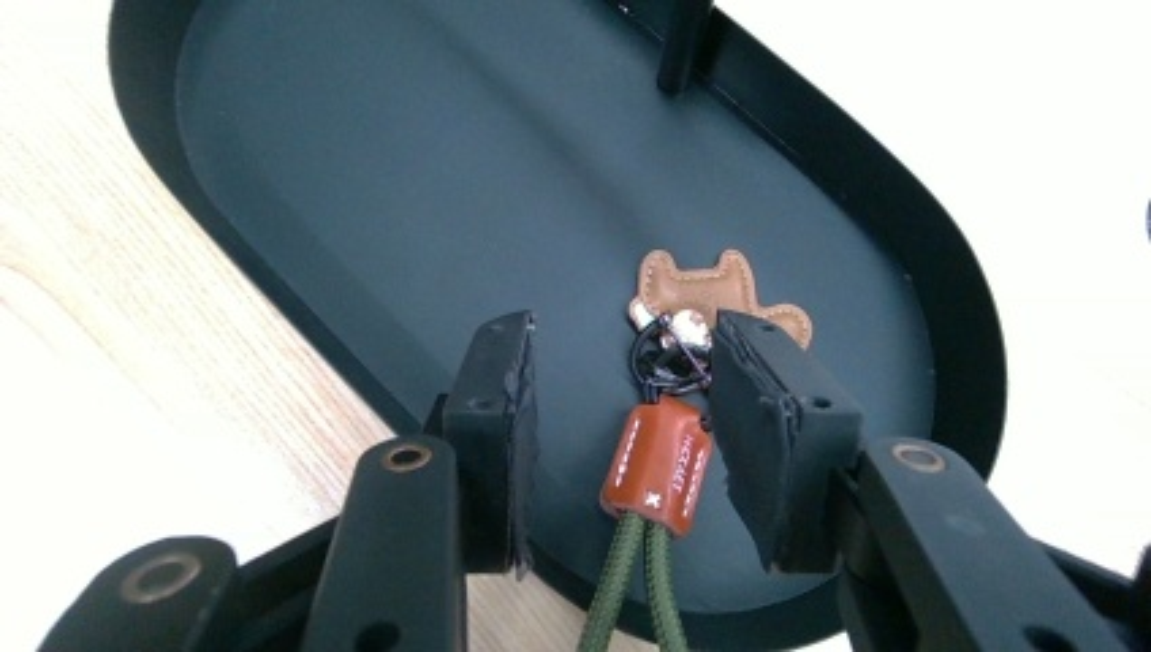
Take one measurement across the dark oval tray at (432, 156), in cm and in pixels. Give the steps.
True span ≈ 16.2 cm
Edges: (381, 410), (751, 39)
Span in pixels = √((751 − 381)² + (410 − 39)²) = 524 px
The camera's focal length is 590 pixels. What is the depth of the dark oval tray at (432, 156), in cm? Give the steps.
Depth = focal length × true span / span in pixels = 590 × 16.2 / 524 = 18.2 cm
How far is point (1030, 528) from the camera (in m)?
0.178
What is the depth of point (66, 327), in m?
0.190
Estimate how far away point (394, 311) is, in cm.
19.0
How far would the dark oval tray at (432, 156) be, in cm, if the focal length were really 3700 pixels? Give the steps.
Depth = focal length × true span / span in pixels = 3700 × 16.2 / 524 = 114.4 cm
